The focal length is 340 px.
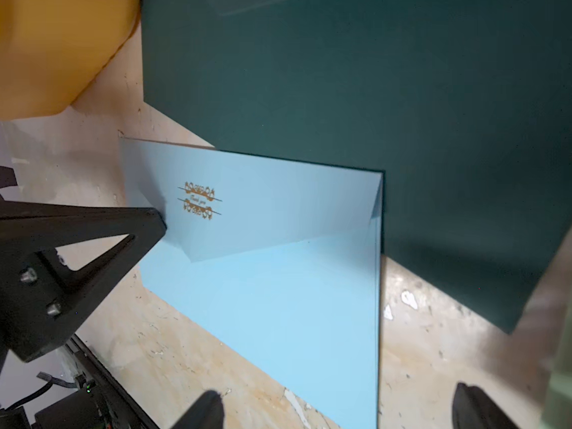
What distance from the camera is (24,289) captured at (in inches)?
7.37

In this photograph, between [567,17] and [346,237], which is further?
[346,237]

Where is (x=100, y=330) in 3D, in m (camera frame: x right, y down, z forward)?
(-0.210, 0.127, 0.435)

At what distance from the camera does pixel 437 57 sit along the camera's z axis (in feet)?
0.287

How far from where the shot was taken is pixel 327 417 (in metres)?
0.159

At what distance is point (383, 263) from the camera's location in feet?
0.381

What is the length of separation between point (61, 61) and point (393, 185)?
0.719 feet

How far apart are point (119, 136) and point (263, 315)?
6.60 inches

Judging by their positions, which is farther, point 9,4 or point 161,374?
point 161,374

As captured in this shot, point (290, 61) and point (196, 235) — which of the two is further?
point (196, 235)

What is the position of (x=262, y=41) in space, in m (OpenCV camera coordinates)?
(-0.008, -0.063, 0.137)

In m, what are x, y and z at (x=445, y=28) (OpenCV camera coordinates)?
(0.043, -0.046, 0.084)

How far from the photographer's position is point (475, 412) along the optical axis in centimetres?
7.7

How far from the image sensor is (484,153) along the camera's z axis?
0.274ft

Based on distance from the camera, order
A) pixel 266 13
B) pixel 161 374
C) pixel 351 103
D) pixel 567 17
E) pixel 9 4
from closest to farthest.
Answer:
pixel 567 17 → pixel 351 103 → pixel 266 13 → pixel 9 4 → pixel 161 374

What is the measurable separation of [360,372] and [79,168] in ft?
1.053

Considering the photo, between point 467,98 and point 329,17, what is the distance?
0.176 ft

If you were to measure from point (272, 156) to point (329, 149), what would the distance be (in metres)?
0.032

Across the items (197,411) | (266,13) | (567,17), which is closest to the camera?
(567,17)

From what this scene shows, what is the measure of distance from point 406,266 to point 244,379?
0.467 ft

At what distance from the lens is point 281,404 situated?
0.186 meters

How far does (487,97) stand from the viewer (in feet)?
0.263

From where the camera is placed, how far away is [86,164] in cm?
33.2
